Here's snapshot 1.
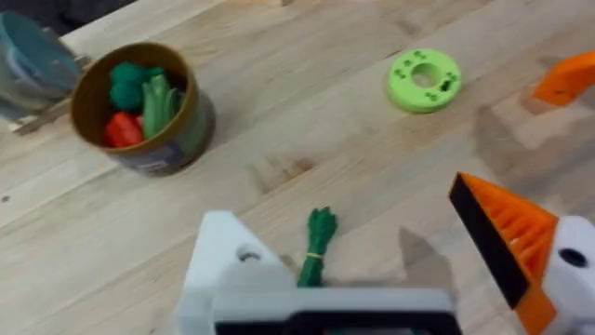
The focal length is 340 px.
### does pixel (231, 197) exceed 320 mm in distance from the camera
yes

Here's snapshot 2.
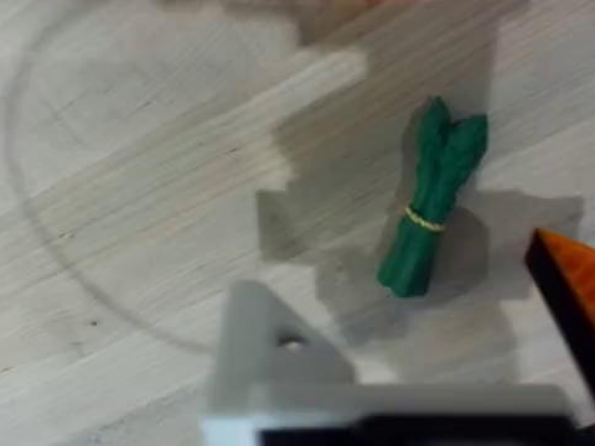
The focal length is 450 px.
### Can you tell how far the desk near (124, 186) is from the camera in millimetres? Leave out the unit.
237

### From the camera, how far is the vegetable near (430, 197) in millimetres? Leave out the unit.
206

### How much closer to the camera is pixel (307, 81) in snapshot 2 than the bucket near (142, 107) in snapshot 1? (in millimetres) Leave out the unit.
181

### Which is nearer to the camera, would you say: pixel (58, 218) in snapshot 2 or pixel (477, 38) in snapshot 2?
pixel (477, 38) in snapshot 2

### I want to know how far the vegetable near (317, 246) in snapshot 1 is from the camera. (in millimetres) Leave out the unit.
366

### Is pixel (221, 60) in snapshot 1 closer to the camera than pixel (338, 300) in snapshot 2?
no

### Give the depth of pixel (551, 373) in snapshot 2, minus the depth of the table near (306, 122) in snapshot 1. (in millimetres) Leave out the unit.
-183

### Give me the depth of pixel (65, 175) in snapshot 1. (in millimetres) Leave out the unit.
457

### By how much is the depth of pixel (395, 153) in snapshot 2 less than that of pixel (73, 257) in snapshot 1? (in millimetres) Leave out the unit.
193

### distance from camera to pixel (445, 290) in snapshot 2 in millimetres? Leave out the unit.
248

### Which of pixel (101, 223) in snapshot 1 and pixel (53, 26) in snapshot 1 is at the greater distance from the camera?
pixel (53, 26) in snapshot 1

